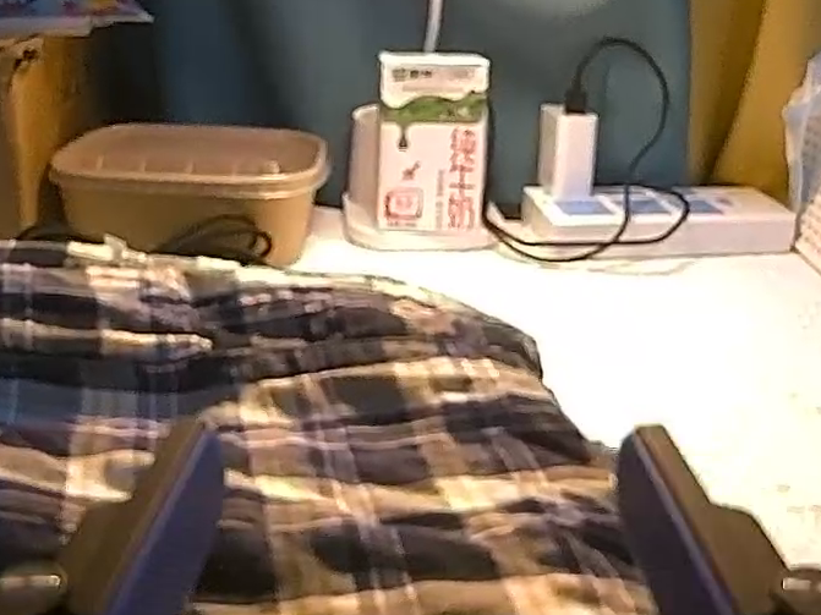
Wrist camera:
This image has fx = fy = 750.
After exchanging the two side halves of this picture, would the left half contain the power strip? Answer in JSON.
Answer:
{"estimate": "yes"}
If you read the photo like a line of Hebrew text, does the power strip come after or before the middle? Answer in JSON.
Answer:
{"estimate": "before"}
